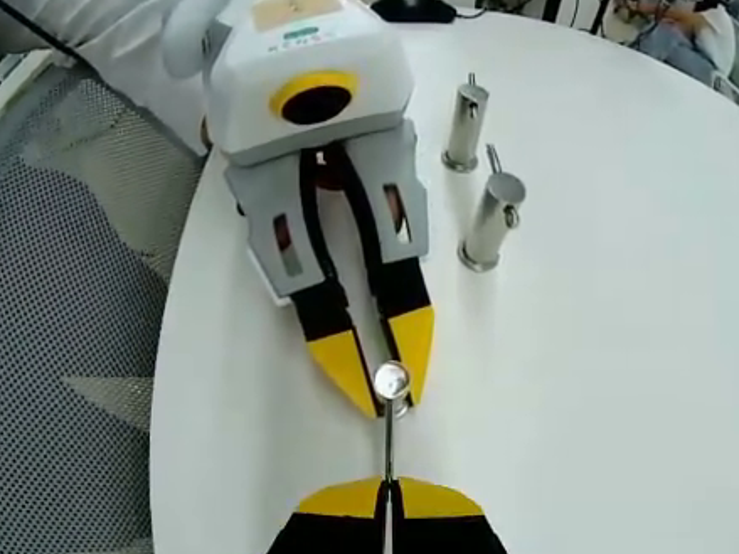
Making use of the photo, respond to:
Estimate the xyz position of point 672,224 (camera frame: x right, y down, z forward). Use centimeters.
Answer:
(25.9, -5.7, 22.2)

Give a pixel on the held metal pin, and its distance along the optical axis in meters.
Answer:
(391, 379), 0.119 meters

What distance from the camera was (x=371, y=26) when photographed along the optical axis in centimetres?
8.3

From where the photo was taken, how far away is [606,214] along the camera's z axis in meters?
0.225

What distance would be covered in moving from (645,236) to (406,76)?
0.232m

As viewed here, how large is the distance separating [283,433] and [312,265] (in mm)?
91

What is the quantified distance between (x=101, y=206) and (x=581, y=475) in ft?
1.173

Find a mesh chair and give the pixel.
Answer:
(53, 357)

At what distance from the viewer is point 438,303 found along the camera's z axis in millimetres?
197

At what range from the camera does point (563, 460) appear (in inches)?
6.00

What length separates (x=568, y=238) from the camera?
215 mm

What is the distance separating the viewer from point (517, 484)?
0.490ft

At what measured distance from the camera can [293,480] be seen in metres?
0.157

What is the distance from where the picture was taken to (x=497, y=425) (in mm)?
165

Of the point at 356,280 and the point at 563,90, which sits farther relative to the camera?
the point at 563,90

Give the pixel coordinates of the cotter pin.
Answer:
(388, 443)

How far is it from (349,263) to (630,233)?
21.2 centimetres

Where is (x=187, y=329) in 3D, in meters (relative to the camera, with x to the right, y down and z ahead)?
(-0.113, 0.029, 0.198)

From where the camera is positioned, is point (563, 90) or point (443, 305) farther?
point (563, 90)

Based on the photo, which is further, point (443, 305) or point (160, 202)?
point (160, 202)
